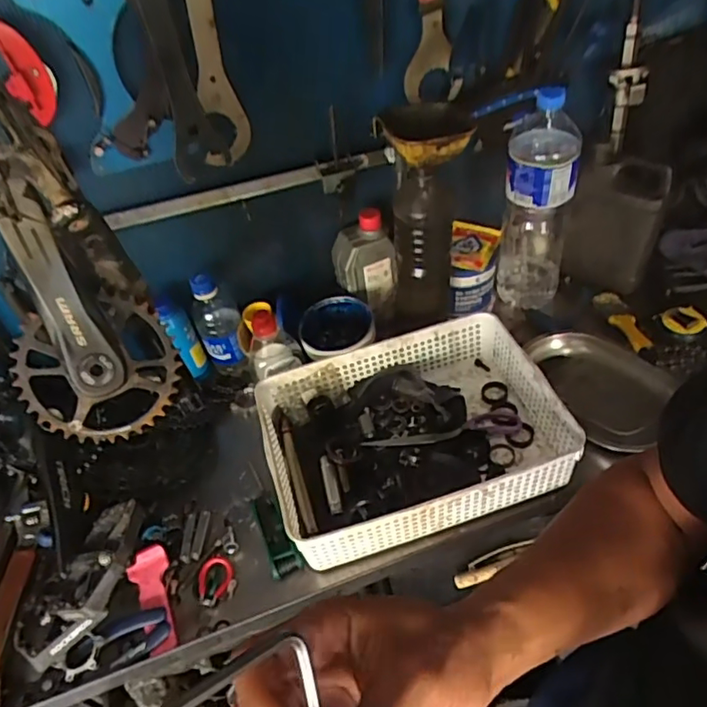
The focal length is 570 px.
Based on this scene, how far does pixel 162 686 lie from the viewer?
629 mm

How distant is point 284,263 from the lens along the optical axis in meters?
0.813

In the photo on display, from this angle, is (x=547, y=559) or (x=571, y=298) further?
(x=571, y=298)

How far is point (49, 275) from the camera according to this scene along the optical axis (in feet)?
1.538

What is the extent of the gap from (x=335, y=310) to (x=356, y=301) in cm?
3.3

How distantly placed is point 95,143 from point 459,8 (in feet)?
1.456

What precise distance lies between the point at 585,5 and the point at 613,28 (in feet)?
0.314

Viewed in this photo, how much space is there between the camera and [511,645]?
0.283 m

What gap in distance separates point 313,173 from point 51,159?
35.0 cm

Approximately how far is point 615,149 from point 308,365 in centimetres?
52.1

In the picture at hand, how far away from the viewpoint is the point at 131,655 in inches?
22.42

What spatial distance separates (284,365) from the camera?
0.750m

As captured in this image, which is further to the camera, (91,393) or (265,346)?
(265,346)

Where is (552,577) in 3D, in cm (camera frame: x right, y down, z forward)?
(11.5, 13.0, 32.3)

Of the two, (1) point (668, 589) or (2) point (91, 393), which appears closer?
(1) point (668, 589)

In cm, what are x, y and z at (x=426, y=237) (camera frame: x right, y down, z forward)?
(8.9, -14.1, 70.4)

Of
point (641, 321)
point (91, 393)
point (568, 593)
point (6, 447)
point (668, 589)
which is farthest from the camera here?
point (641, 321)

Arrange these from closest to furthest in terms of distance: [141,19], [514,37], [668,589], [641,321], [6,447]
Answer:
[668,589]
[141,19]
[6,447]
[514,37]
[641,321]

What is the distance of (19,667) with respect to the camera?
0.579 metres

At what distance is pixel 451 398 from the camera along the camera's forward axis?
28.62 inches

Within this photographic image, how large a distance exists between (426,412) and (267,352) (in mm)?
217

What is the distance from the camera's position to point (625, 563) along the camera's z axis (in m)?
0.346

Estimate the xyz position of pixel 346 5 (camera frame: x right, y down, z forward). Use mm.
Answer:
(-7, -337, 571)
